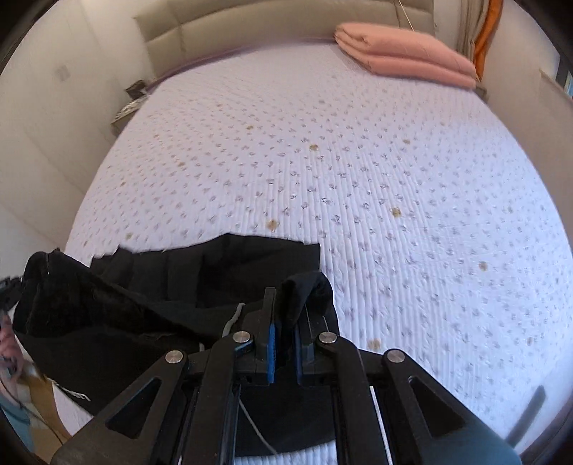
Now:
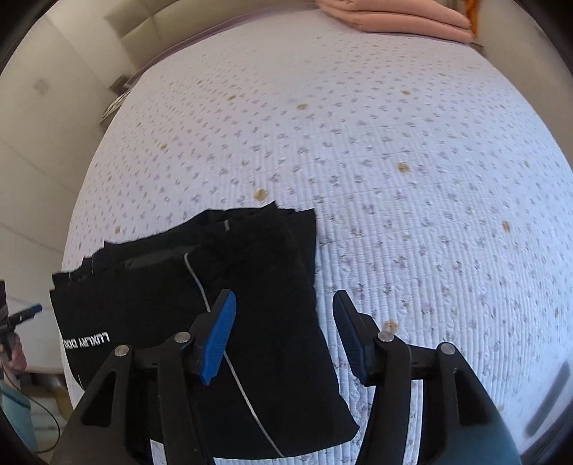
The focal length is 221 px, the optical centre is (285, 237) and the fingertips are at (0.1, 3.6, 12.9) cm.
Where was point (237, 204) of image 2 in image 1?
[251, 231]
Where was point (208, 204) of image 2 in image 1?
[223, 227]
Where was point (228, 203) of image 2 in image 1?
[242, 228]
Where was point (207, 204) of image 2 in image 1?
[222, 226]
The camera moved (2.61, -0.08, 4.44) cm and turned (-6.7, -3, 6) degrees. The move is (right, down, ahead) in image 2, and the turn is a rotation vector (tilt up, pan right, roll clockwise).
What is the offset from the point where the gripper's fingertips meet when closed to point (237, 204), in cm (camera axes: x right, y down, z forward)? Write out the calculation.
Same point in image 1: (251, 231)
Lens distortion: small
Without the rotation = (251, 231) rotated by (6.7, 3, -6) degrees = (261, 208)
Parallax in x = 261 - 237 = 24 px
Pixels from centre = 261 - 285 = -24 px
Depth = (focal length * move right - pixels from centre * move ahead) / parallax = (221 * 2.61 - (-24) * 4.44) / 24 = (576.81 - (-106.56)) / 24 = 683.37 / 24 = 28.5 cm
Right of the camera ≈ -6.3 cm
Down from the camera ≈ -4.4 cm
From the fingertips = (right, down, depth) - fingertips = (-6.3, -4.4, 28.5) - (0.1, 3.6, 12.9) = (-6.4, -8.0, 15.6) cm
Would the fingertips close on that exact spot? no
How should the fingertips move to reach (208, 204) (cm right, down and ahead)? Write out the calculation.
Same point in image 1: (223, 227)
Lens distortion: too large to triangulate
Depth by eye ≈ 29.9 cm
Right of the camera ≈ -11.0 cm
Down from the camera ≈ -4.8 cm
From the fingertips = (right, down, depth) - fingertips = (-11.0, -4.8, 29.9) - (0.1, 3.6, 12.9) = (-11.1, -8.4, 17.0) cm
Would the fingertips close on that exact spot? no
